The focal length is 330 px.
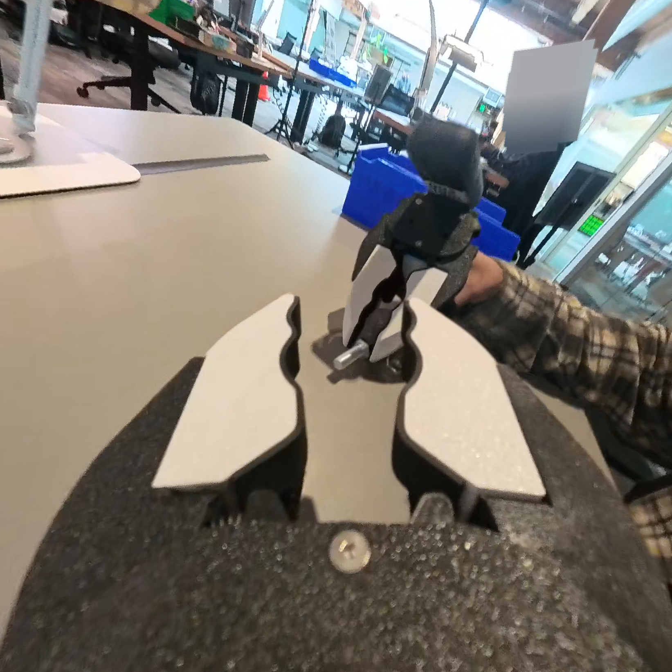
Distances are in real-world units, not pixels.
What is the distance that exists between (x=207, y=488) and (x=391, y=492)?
169 millimetres

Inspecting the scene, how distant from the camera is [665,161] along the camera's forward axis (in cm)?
296.6

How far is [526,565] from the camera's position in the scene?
4.8cm

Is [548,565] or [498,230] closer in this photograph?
[548,565]

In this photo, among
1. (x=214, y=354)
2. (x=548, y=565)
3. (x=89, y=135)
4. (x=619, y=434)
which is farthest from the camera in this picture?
(x=89, y=135)

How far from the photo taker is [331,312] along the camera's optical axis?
0.33 m

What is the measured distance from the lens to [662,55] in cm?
402.3

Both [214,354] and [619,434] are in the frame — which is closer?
[214,354]

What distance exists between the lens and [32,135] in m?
0.35

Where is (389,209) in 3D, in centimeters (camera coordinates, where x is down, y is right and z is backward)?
(-20.4, 8.6, -51.7)

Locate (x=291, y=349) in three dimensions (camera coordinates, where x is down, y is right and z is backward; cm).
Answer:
(0.4, -1.3, -9.8)

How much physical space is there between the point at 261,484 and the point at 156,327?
0.653 ft

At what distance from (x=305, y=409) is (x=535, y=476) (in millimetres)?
178

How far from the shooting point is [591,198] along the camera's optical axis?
5.003ft

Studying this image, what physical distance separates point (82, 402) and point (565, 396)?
1.489 ft

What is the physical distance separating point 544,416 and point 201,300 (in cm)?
25.4

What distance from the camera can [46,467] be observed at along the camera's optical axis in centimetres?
15.4

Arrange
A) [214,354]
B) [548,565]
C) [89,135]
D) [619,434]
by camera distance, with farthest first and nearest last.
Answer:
1. [89,135]
2. [619,434]
3. [214,354]
4. [548,565]

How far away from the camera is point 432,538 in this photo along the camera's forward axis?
5.1cm

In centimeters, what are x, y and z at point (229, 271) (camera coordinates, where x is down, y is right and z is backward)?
(-6.1, -9.9, -31.1)

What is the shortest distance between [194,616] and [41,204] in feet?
1.17

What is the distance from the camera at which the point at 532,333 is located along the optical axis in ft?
1.13
